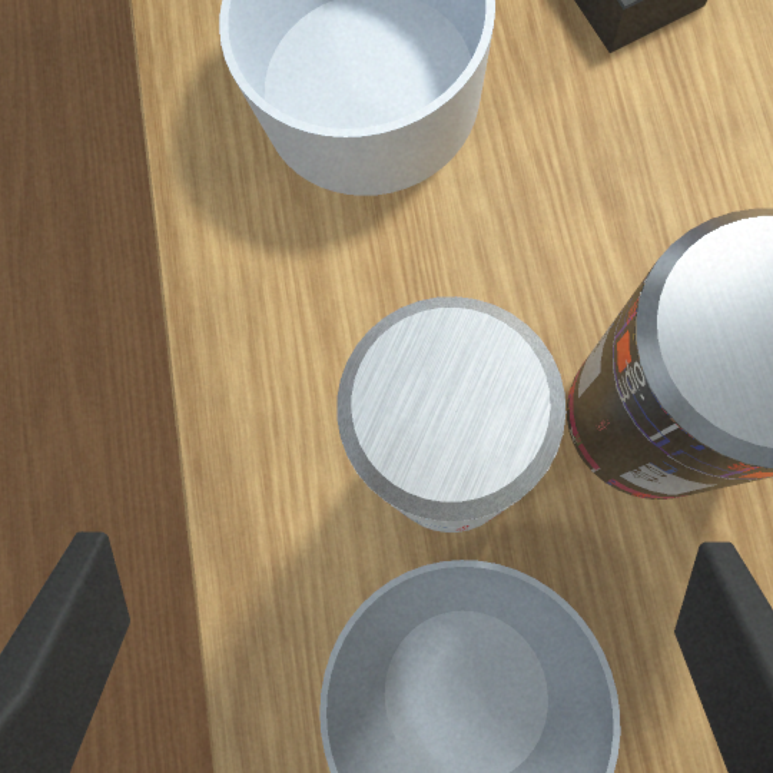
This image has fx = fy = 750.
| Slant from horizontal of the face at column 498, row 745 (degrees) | 0° |
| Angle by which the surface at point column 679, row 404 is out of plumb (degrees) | 46° |
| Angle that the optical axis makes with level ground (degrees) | 77° |
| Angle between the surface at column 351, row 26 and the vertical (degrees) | 90° |
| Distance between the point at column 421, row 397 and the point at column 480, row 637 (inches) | 5.7 inches |
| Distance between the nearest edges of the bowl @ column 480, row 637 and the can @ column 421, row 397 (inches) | 0.4 inches |
